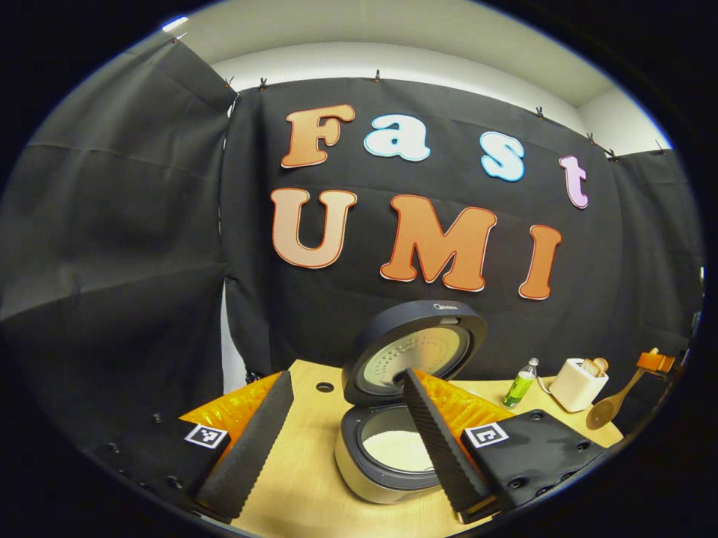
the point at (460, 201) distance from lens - 73 cm
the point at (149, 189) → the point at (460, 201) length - 100 cm
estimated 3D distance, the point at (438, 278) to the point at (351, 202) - 41 cm
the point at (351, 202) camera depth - 78 cm
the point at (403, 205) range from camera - 75 cm
